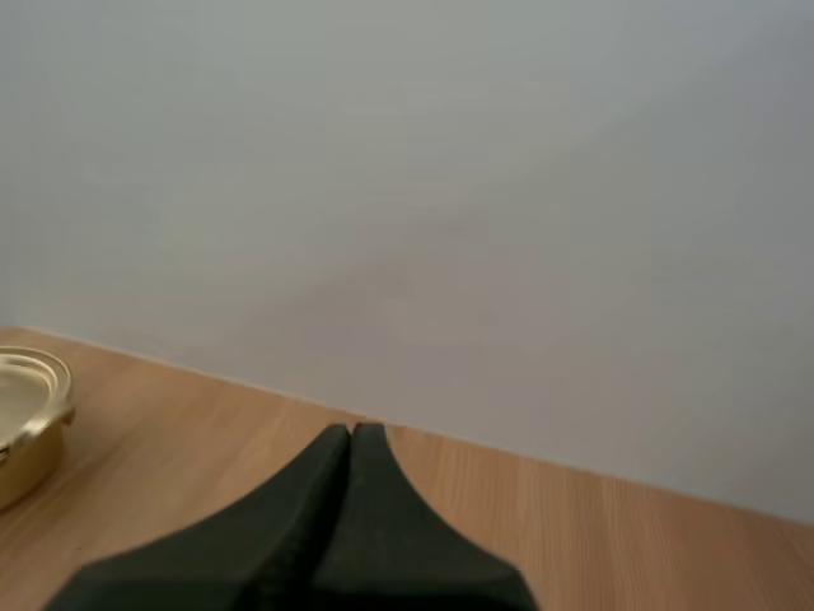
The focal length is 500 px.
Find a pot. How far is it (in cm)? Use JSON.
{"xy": [19, 465], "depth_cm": 37.8}
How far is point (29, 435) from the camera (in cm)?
36.1
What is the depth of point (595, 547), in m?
0.410
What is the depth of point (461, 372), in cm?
49.5
